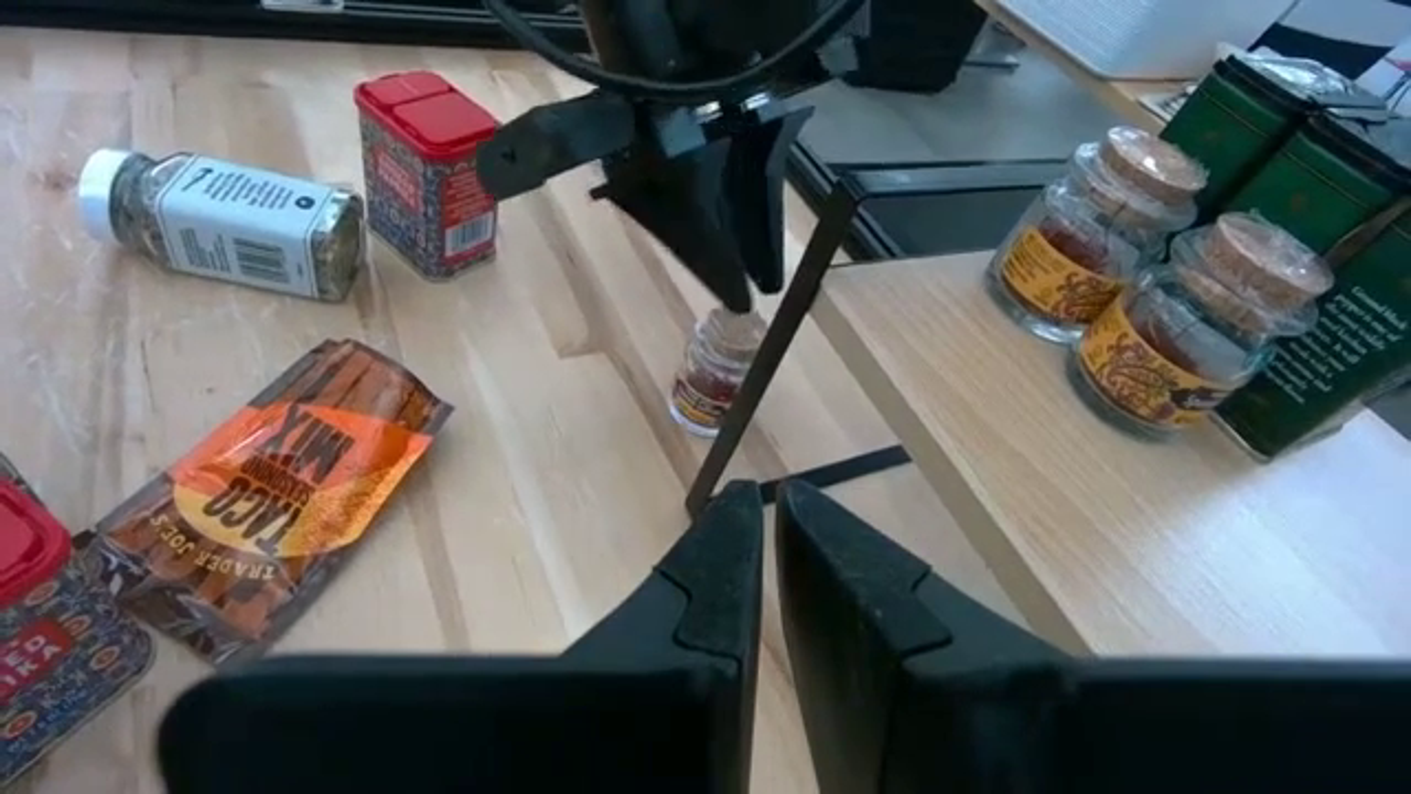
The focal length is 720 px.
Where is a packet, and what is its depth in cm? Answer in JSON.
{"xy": [217, 552], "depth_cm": 25.9}
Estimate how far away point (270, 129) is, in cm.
42.5
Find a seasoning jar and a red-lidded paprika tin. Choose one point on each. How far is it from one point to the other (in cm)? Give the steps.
Seasoning jar: pixel (237, 223), depth ≈ 31.7 cm
Red-lidded paprika tin: pixel (424, 124), depth ≈ 33.2 cm
Gap across the image ≈ 9.3 cm
Depth gap = 33.2 - 31.7 = 1.5 cm
Distance = sqrt(gap across the image^2 + depth gap^2) = sqrt(9.3^2 + 1.5^2) = 9.4 cm
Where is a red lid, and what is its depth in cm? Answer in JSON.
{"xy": [40, 537], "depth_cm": 17.7}
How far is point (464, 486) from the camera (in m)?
0.309
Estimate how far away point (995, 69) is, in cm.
318.6
